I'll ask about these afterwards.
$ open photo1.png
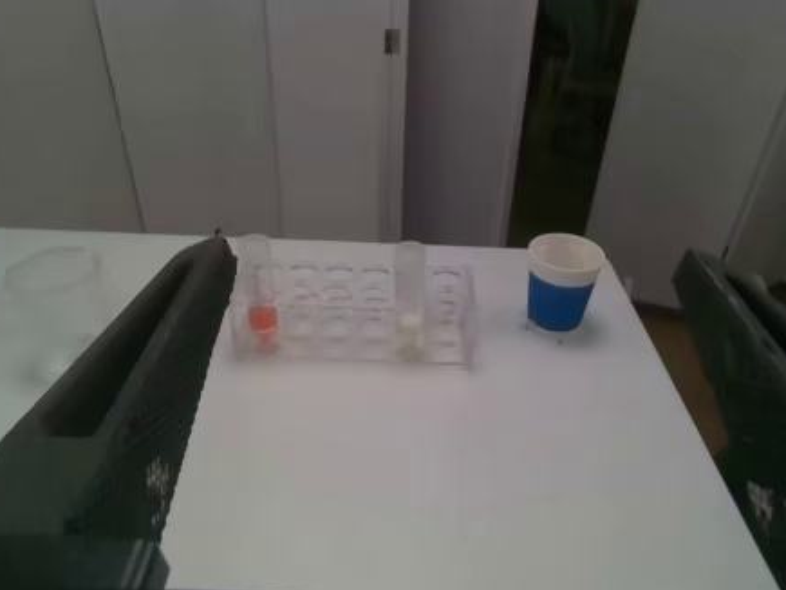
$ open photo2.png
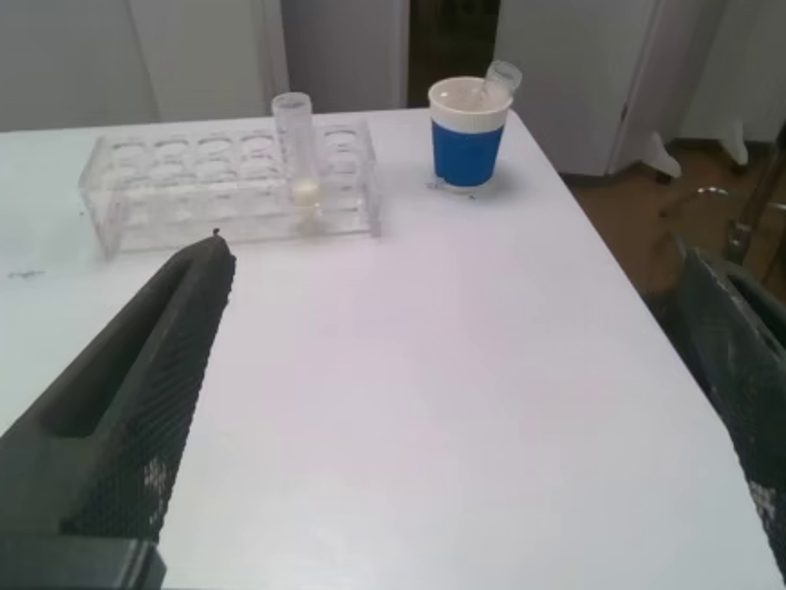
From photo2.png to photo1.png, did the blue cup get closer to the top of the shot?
no

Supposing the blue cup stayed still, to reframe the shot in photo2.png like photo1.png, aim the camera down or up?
up

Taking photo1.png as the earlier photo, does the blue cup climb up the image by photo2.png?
yes

